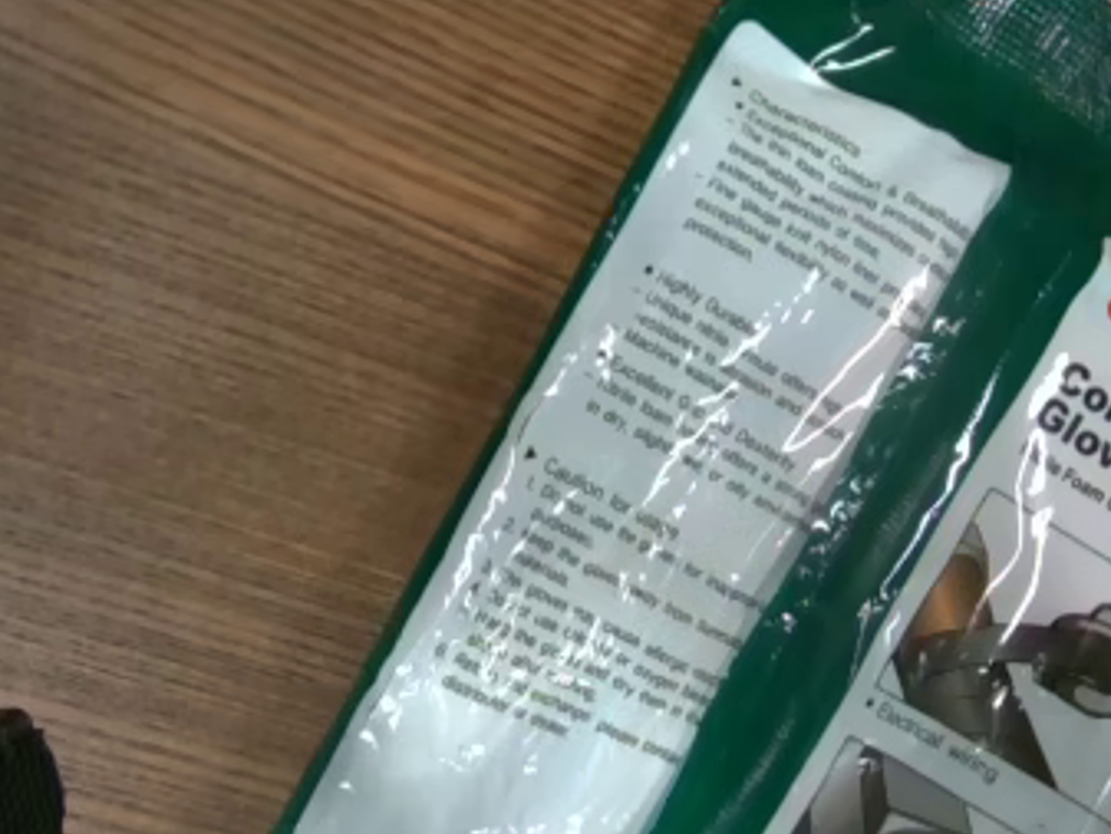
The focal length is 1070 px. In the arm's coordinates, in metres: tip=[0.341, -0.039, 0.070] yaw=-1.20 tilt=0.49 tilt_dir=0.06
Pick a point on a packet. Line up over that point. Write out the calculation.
Packet: at (918, 453)
Going straight down, the gripper lands at: (533, 617)
Error right in the image ≈ 0.062 m
Error up in the image ≈ 0.025 m
Image right, in the arm's axes = (cos(yaw), sin(yaw)) = (cos(-1.20), sin(-1.20)) = (0.362, -0.932)
Image up, in the arm's axes = (-sin(yaw), cos(yaw)) = (0.932, 0.362)
Move = error right × image right + error up × image up = 0.062 × (0.362, -0.932) + 0.025 × (0.932, 0.362) = (0.046, -0.049) m
New position = tip + move = (0.341, -0.039) + (0.046, -0.049) = (0.387, -0.088) m
Distance to move = √(0.046² + (-0.049)²) = 0.067 m
Lined up to begin with (within 0.02 m)? 0.067 ≥ 0.02, so no
